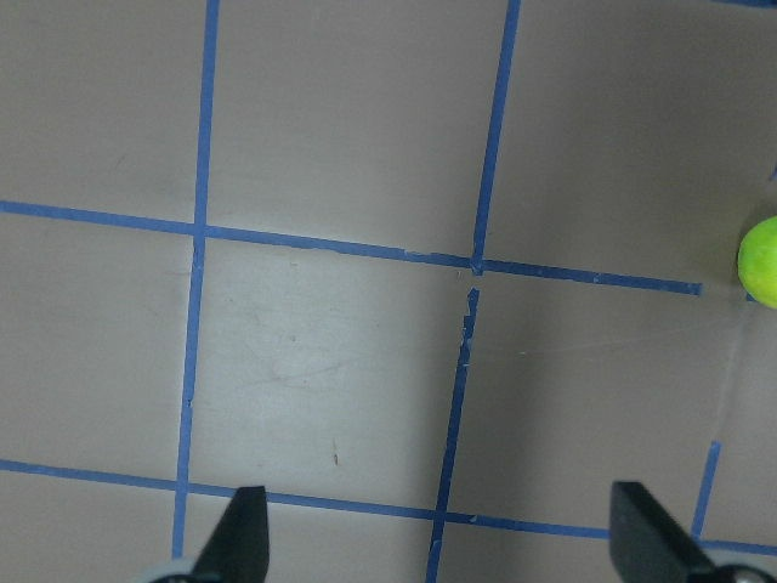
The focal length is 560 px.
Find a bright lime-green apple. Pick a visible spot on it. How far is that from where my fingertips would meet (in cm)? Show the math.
Where the fingertips would meet: pixel (435, 495), depth ≈ 16.0 cm
Bright lime-green apple: pixel (756, 260), depth ≈ 44.2 cm
Ahead = object depth - fingertip depth = 44.2 - 16.0 = 28.2 cm
Right of the fingertips ≈ 27.5 cm
Down from the fingertips ≈ -8.2 cm
Total distance = √(ahead² + right² + down²) = √(28.2² + 27.5² + (-8.2)²) = 40.2 cm
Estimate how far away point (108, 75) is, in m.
0.46
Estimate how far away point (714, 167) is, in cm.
47.1
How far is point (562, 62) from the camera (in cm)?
45.7
